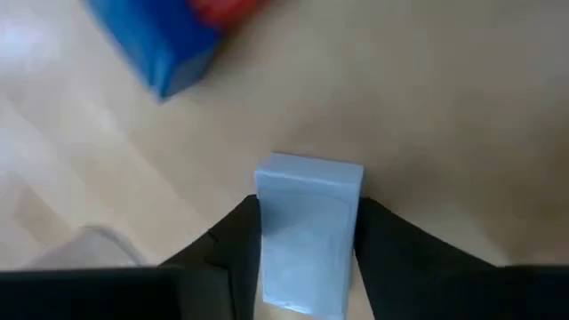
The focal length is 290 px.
the pale blue block at column 308, row 226 distance (gripper tips) (centimeters): 1.9
